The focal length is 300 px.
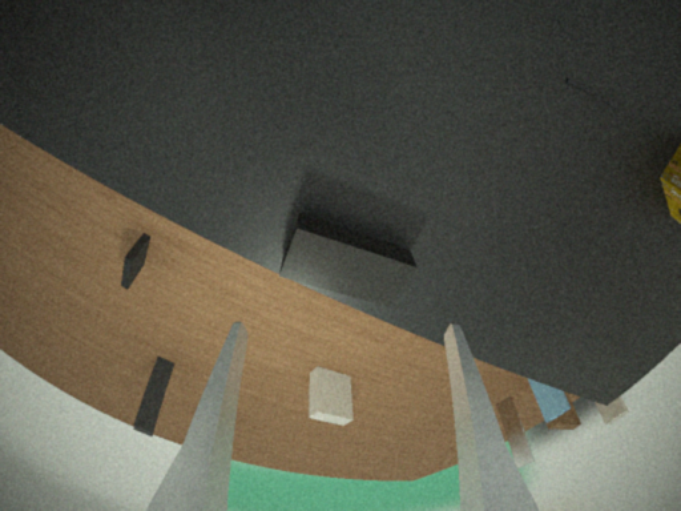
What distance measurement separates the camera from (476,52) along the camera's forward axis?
0.509 feet

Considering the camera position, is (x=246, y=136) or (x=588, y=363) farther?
(x=588, y=363)

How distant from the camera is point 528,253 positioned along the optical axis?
0.257 m

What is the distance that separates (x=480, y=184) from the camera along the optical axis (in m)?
0.214

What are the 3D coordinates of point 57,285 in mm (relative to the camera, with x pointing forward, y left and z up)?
(1420, 1907, -202)

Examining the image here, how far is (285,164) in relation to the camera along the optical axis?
201 millimetres

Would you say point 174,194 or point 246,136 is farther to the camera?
point 174,194

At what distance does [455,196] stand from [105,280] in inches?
74.27

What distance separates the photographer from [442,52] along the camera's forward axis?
15.7cm

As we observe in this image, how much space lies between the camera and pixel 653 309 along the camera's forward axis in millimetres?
355

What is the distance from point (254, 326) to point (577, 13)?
68.87 inches

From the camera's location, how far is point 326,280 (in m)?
0.234

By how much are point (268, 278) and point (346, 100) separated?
4.330 feet

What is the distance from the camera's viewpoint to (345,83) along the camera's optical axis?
17.0 centimetres

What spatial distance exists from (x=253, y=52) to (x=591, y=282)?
423 mm

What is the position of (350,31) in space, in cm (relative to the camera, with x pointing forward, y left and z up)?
(15.0, -0.6, 13.6)

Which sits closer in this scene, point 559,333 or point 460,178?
point 460,178
